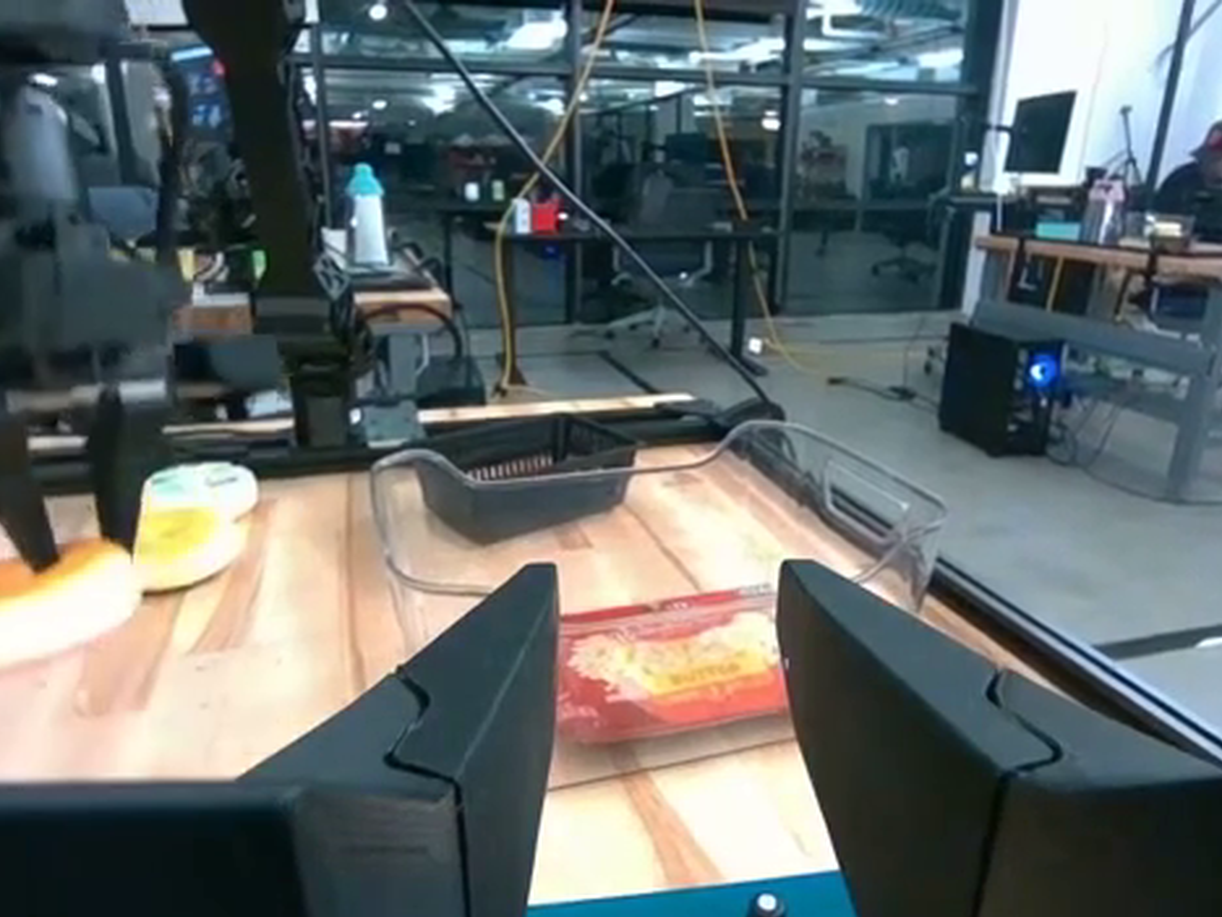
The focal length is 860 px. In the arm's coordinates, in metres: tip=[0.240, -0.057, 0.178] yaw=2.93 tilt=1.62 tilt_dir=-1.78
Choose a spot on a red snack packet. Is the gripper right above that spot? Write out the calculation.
Red snack packet: pixel (667, 662)
Spot straight below the gripper: below the image
Error right in the image ≈ 0.014 m
Error up in the image ≈ 0.267 m
Image right, in the arm's axes = (cos(yaw), sin(yaw)) = (cos(2.93), sin(2.93)) = (-0.978, 0.210)
Image up, in the arm's axes = (-sin(yaw), cos(yaw)) = (-0.210, -0.978)
Move = error right * image right + error up * image up = 0.014 * (-0.978, 0.210) + 0.267 * (-0.210, -0.978) = (-0.070, -0.258) m
New position = tip + move = (0.240, -0.057) + (-0.070, -0.258) = (0.170, -0.315) m
Distance to move = sqrt((-0.070)^2 + (-0.258)^2) = 0.267 m
Lined up (within 0.02 m)? 0.267 >= 0.02, so no
